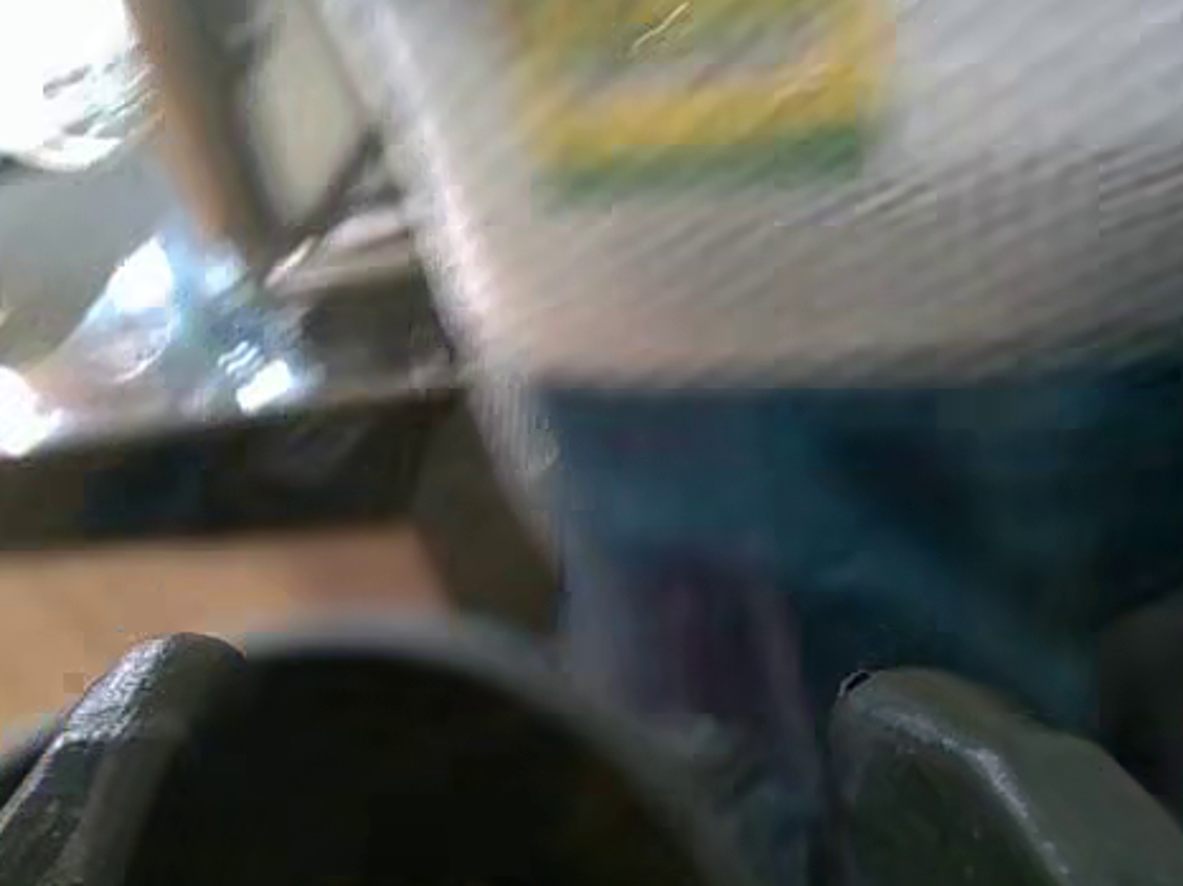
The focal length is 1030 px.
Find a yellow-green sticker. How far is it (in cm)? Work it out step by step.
Position in the image: (666, 82)
Edges: (524, 82), (882, 82)
Apparent size = 882 - 524 = 358 px
Physical size ≈ 7.9 cm
Distance = focal length · physical size / apparent size = 1030 · 7.9 / 358 = 22.7 cm
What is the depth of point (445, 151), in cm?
27.6
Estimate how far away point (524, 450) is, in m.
0.438
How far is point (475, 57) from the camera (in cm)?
24.1
